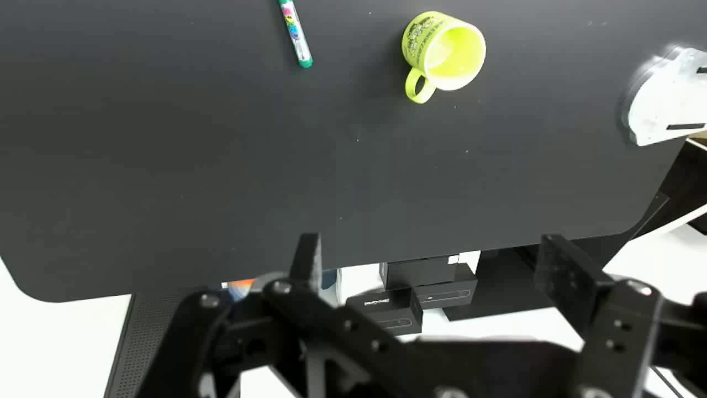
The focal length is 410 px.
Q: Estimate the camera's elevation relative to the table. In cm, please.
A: Around 59.7 centimeters.
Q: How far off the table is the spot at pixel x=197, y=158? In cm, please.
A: Around 0.0 centimeters.
